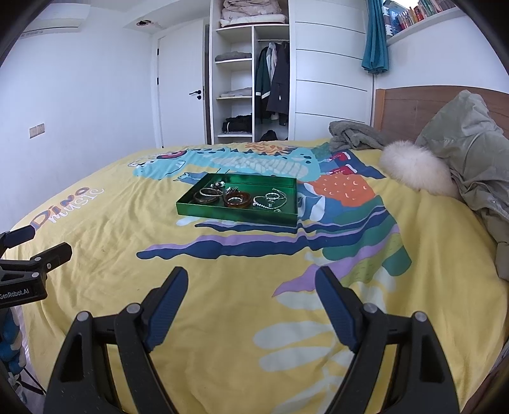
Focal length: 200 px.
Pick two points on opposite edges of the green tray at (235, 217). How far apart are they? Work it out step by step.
Real span: about 31.3 cm
Edges: (186, 192), (296, 202)
Span in the image = sqrt((296 - 186)^2 + (202 - 192)^2) = 110 px
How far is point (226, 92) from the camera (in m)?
1.741
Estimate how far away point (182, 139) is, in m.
2.282
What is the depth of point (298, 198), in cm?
53.4
